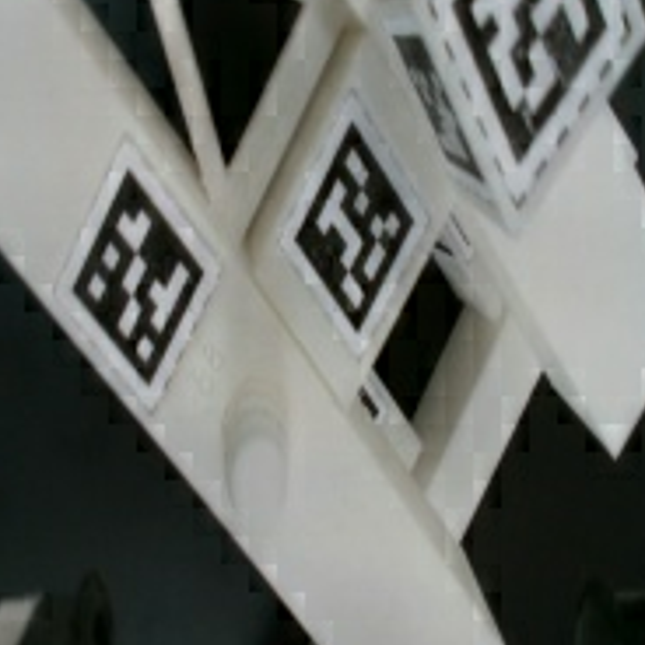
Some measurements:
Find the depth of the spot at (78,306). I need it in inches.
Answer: about 4.7 inches
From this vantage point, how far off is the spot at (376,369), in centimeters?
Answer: about 24.1 centimeters
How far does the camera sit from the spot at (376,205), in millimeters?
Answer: about 127 millimeters
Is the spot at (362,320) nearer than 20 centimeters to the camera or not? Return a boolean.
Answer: true
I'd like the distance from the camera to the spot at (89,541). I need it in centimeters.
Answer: about 23.4 centimeters
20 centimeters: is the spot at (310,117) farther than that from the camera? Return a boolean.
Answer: false
